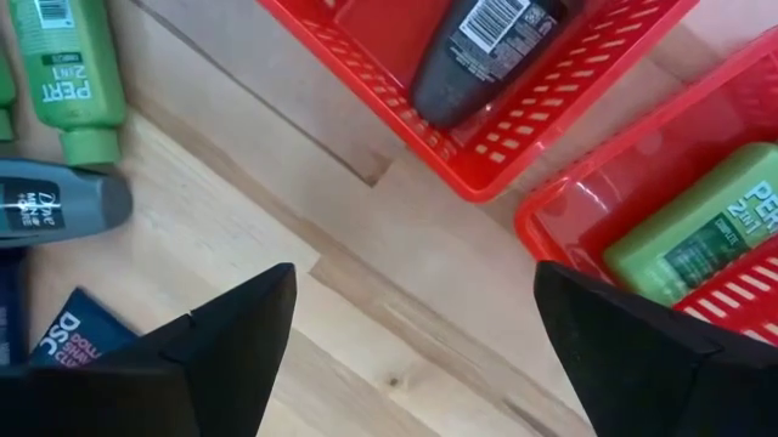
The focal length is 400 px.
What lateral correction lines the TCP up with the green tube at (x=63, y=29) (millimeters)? 151 millimeters left
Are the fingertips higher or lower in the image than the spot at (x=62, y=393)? Higher
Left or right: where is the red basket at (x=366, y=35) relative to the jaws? Left
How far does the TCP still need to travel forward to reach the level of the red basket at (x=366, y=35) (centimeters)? 10.5 centimeters
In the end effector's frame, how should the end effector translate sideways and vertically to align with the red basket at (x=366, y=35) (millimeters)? 20 millimeters left, 70 millimeters up
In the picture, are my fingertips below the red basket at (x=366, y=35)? Yes
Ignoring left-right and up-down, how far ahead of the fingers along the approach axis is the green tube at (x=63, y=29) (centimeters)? 9.2 centimeters
